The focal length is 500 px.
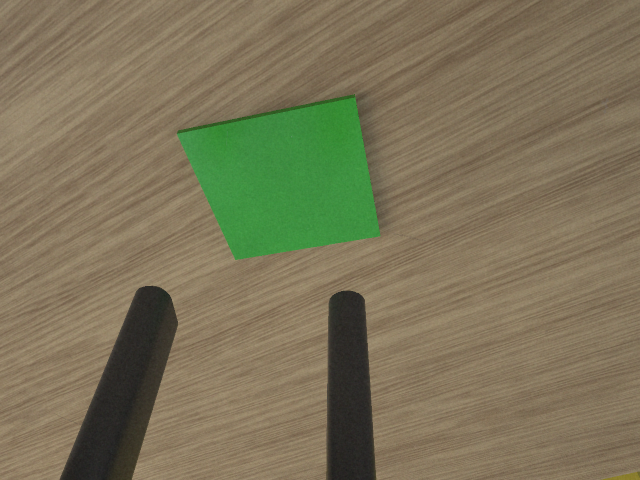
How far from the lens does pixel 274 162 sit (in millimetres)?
151

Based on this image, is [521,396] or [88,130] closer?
[88,130]

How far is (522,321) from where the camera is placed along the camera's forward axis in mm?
206

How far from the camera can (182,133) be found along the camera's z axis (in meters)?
0.144

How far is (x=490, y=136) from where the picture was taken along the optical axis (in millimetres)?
148

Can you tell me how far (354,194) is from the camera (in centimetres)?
15.9

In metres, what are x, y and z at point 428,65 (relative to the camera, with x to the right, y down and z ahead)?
(0.029, -0.047, 0.133)

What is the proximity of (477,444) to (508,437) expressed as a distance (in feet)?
0.057

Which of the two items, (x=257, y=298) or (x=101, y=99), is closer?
(x=101, y=99)

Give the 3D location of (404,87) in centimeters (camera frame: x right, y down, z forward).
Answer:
(2.3, -4.2, 13.7)

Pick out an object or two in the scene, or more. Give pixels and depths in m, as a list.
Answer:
- tile (286, 177): 0.155 m

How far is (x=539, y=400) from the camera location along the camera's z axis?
248 millimetres

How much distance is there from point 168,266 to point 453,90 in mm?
115

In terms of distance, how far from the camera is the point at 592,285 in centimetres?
19.2

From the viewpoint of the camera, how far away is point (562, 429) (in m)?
0.268

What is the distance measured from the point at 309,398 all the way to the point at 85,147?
157 mm

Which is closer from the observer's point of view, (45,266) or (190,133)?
(190,133)

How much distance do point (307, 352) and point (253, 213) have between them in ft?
0.270
